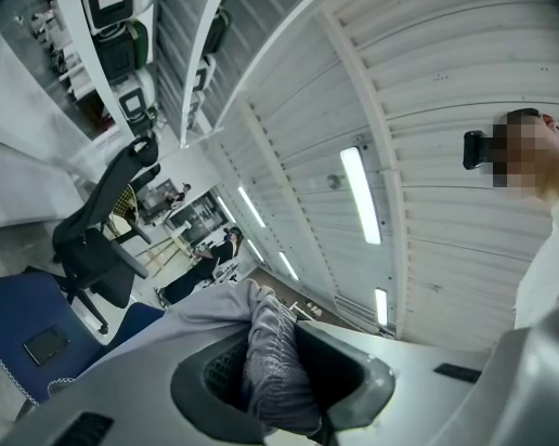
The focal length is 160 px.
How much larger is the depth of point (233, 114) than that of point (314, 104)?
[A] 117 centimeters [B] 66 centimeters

A

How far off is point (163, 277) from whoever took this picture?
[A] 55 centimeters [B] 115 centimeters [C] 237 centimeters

C

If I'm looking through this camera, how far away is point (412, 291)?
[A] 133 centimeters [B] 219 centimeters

B

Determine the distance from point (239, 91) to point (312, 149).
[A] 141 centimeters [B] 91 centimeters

A

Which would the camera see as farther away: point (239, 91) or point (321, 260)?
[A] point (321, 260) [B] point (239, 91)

A

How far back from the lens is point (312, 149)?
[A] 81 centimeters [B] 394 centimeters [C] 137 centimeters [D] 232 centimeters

D

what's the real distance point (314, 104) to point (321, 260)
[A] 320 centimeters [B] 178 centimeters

A

